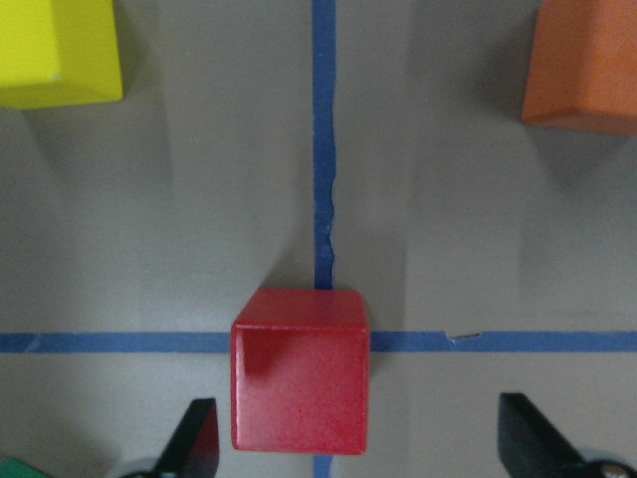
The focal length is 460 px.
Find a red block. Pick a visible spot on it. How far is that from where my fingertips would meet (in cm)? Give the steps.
Where the fingertips would meet: pixel (355, 408), depth: about 16.0 cm
Red block: pixel (300, 353), depth: about 16.3 cm
Ahead = object depth - fingertip depth = 16.3 - 16.0 = 0.3 cm
Right of the fingertips: about -1.9 cm
Down from the fingertips: about -1.9 cm
Straight-line distance = sqrt(ahead^2 + right^2 + down^2) = sqrt(0.3^2 + (-1.9)^2 + (-1.9)^2) = 2.7 cm
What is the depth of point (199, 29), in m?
0.192
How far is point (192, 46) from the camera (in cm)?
19.3
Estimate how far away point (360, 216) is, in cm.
20.2
